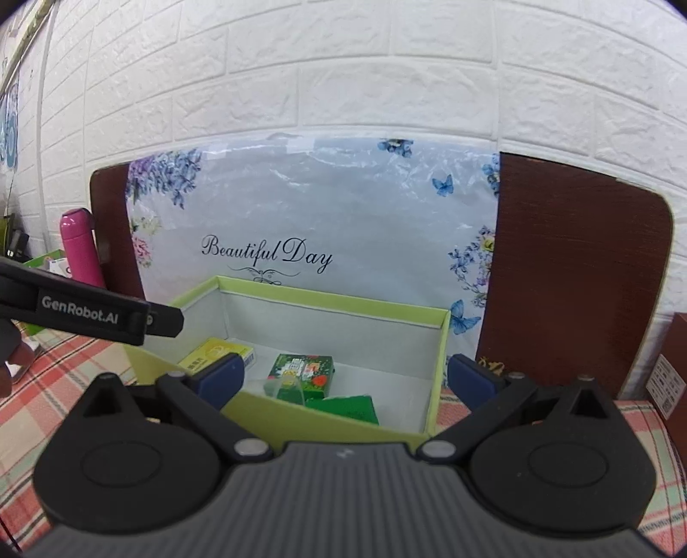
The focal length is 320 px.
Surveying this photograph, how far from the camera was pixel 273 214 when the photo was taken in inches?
12.75

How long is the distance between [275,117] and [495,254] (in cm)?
26.6

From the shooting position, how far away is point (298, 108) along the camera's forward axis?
0.30 meters

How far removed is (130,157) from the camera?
15.68 inches

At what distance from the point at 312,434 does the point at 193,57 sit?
1.461ft

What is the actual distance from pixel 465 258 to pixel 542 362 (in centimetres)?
14.8

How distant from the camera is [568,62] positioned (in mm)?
195

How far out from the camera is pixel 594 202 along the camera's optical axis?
21.9 centimetres

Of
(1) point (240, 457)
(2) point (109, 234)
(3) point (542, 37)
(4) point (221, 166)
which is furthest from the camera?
(2) point (109, 234)

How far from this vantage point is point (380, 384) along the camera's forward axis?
1.070ft

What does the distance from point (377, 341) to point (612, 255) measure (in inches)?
10.28

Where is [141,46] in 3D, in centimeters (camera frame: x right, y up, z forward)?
(-32.0, 36.5, 32.4)

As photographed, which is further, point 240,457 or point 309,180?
point 309,180

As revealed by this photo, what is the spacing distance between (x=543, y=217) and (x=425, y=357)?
182mm

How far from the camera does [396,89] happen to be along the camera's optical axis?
265 mm

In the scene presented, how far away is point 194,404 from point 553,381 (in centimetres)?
35.5

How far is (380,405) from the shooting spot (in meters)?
0.30

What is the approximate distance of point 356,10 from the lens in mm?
241

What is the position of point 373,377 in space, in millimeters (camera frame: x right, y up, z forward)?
(32, -109, 335)

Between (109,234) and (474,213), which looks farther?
(109,234)

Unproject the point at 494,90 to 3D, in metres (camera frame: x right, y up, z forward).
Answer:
(0.140, 0.175, 0.236)

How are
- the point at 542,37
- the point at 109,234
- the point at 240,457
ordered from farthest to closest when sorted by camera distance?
the point at 109,234
the point at 542,37
the point at 240,457
